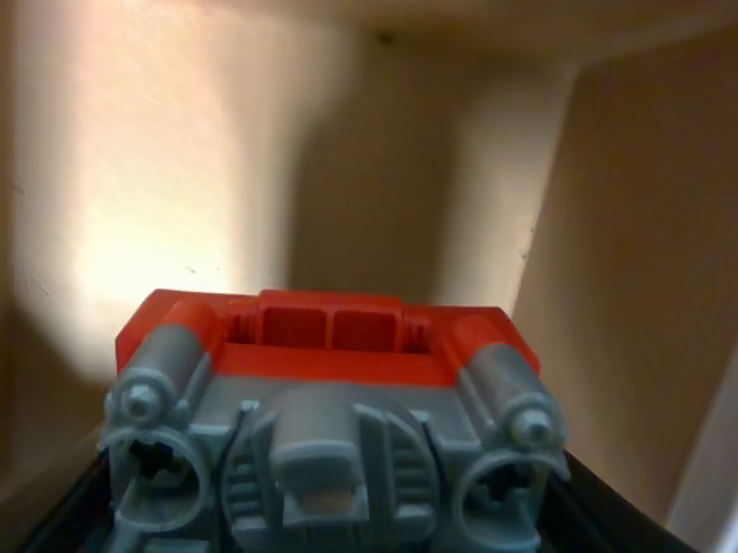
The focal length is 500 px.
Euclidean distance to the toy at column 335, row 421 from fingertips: 3.6 centimeters
